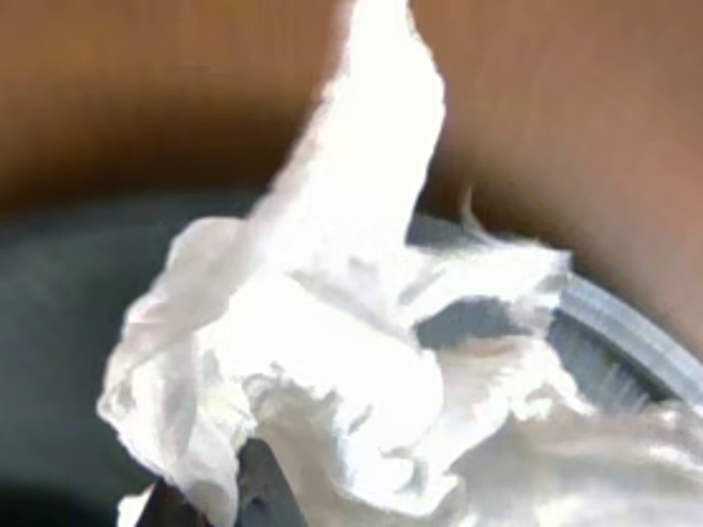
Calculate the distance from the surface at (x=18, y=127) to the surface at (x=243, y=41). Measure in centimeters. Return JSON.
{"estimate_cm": 6.1}
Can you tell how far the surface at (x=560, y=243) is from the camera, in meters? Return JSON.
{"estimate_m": 0.236}
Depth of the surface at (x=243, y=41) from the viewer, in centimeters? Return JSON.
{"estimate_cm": 20.2}
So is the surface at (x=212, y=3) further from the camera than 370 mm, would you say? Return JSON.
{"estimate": false}
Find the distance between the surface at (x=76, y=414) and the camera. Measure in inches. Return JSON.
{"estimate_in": 8.6}
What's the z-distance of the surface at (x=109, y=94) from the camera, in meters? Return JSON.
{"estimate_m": 0.199}
